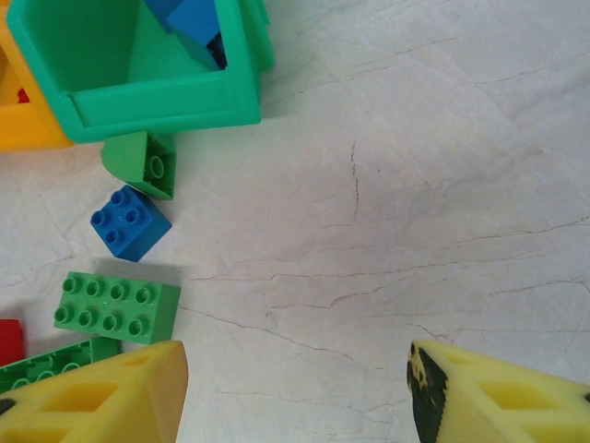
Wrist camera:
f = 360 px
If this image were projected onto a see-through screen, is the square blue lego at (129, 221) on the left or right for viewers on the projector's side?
Left.

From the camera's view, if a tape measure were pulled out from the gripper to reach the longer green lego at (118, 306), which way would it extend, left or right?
Left.

